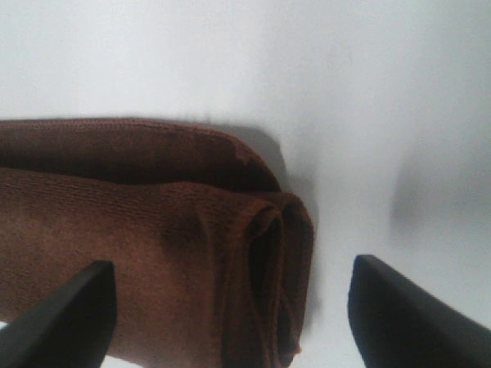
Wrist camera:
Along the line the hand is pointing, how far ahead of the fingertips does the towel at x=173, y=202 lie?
Roughly 3.1 centimeters.

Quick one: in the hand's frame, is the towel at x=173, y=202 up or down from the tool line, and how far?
1.4 centimeters up.

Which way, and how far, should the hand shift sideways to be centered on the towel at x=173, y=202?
1.9 centimeters to the left.

